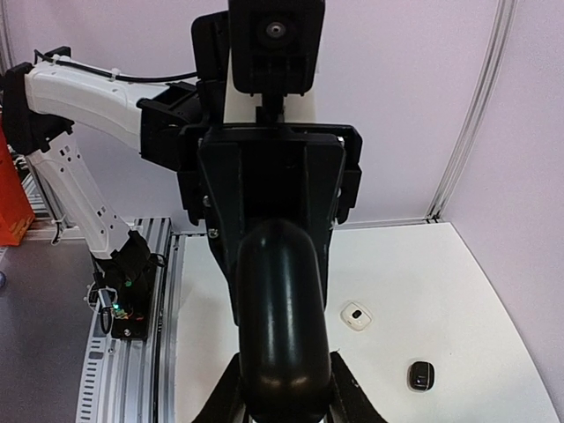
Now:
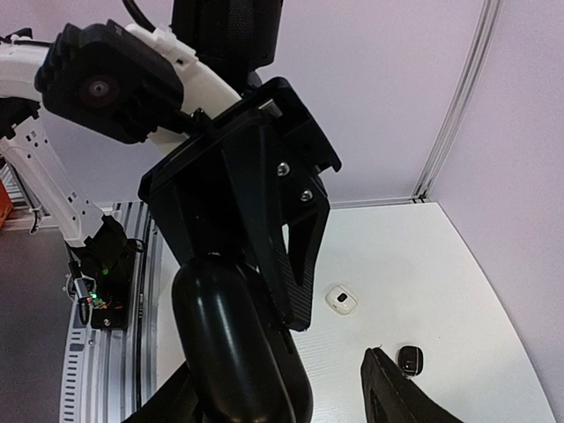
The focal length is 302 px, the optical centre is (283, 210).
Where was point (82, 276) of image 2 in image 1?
[105, 287]
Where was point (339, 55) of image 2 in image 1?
[356, 80]
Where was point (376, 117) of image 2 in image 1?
[391, 139]
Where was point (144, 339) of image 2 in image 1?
[162, 351]
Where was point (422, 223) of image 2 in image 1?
[435, 242]
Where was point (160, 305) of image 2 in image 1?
[180, 318]
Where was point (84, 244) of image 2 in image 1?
[110, 256]
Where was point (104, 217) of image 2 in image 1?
[130, 231]
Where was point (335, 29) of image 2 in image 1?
[351, 54]
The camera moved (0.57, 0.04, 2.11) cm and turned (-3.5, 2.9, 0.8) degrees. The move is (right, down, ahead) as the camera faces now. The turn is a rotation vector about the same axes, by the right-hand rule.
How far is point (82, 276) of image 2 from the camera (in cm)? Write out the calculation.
Match in image 1: (105, 287)
Lens distortion: too large to triangulate
Estimated depth ≈ 39.6 cm
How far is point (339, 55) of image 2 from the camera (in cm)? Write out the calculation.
Match in image 1: (356, 80)
Lens distortion: too large to triangulate
Estimated depth ≈ 51.2 cm
